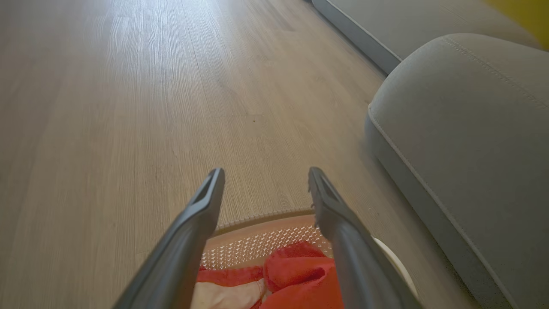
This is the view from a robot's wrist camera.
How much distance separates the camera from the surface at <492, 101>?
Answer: 327 millimetres
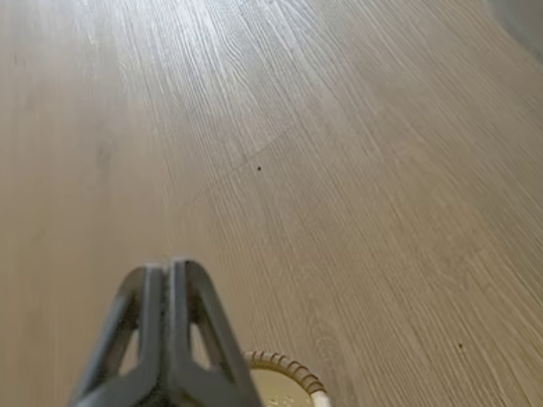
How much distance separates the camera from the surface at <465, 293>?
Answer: 592 millimetres
